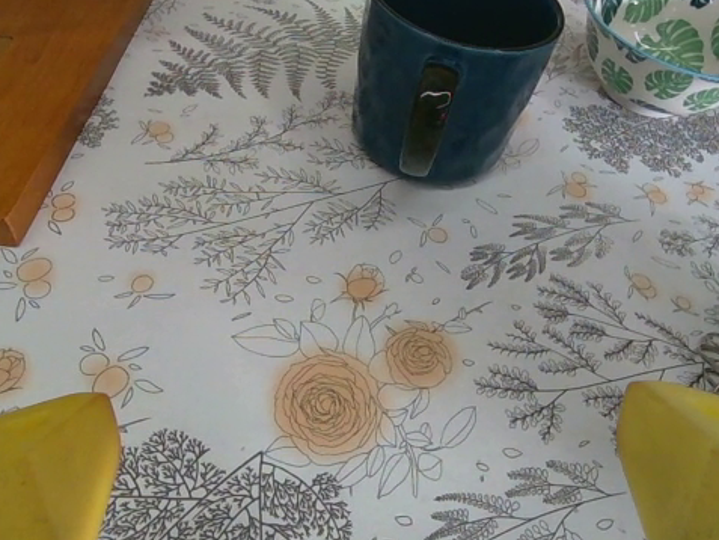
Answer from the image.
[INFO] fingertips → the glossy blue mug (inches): 7
